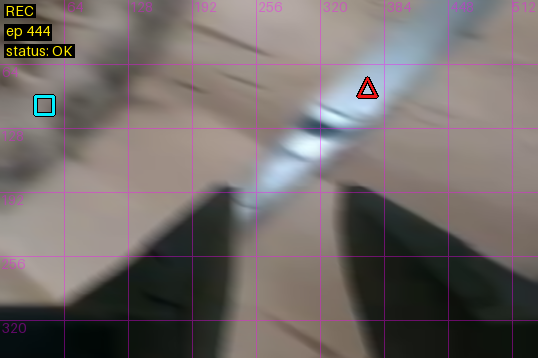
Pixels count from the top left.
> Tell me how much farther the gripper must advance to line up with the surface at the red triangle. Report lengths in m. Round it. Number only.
0.06
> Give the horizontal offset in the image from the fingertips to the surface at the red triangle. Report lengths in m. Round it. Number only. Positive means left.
-0.03
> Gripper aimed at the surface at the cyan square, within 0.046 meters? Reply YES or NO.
NO
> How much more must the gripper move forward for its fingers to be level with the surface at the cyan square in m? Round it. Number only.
0.08
